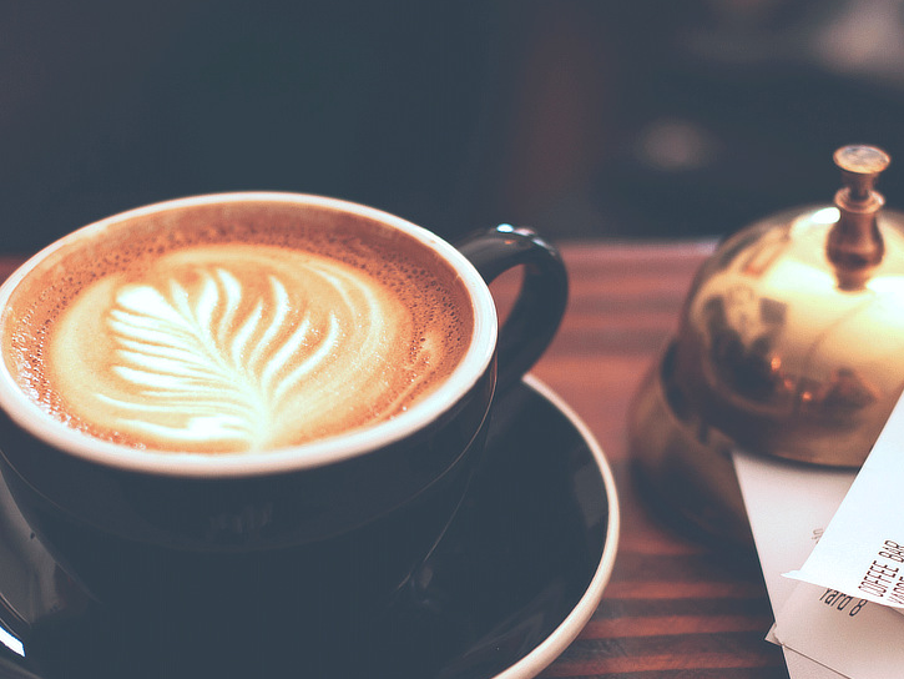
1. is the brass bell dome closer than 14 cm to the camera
no
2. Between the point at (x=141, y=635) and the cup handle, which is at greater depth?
When the point at (x=141, y=635) and the cup handle are compared by camera distance, the farther is the cup handle.
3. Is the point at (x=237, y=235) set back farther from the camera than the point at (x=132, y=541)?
yes
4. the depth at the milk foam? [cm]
Seen from the camera, the milk foam lies at a depth of 31 cm.
